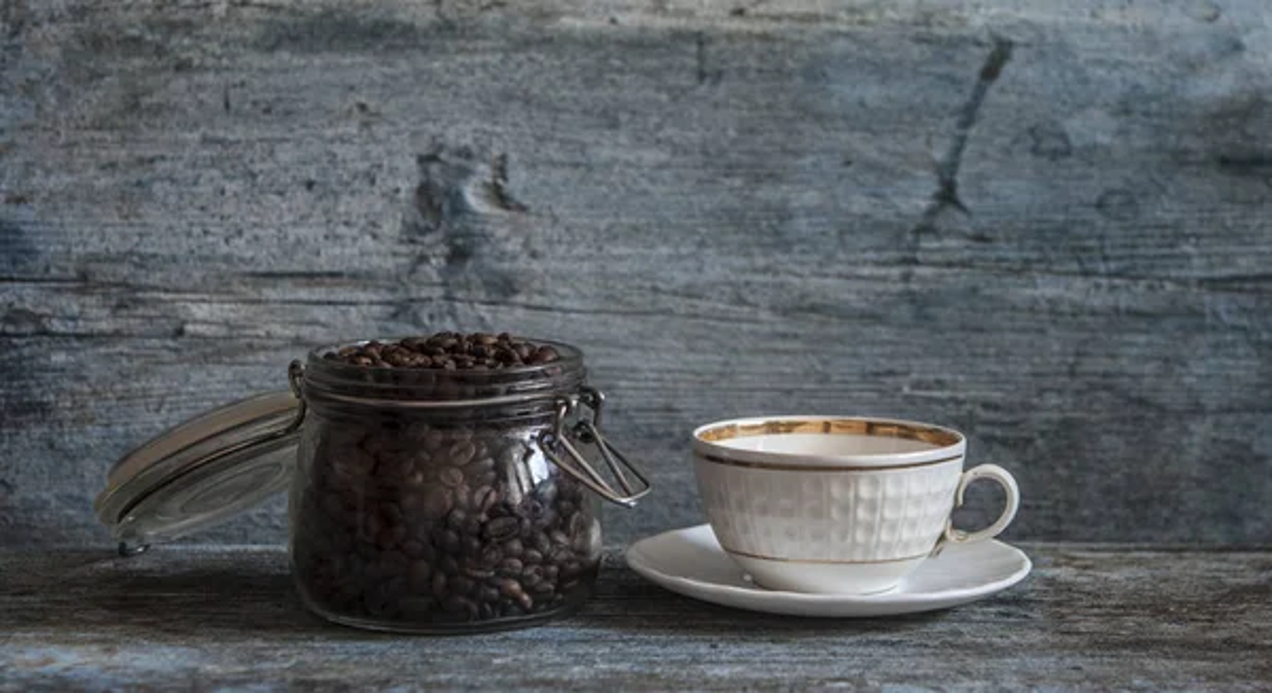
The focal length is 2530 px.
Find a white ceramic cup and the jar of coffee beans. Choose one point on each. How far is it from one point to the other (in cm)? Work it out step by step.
White ceramic cup: at (834, 496), depth ~ 86.4 cm
Jar of coffee beans: at (431, 482), depth ~ 84.8 cm
Offset in the image plane ~ 13.7 cm
Depth offset = 86.4 - 84.8 = 1.6 cm
Straight-line distance = sqrt(offset in the image plane**2 + depth offset**2) = sqrt(13.7**2 + 1.6**2) = 13.8 cm
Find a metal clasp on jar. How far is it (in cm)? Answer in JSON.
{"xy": [590, 435], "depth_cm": 89.8}
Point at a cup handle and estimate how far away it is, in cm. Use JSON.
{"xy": [997, 522], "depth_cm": 90.5}
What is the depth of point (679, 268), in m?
1.09
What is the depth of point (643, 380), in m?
1.10
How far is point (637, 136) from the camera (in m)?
1.08
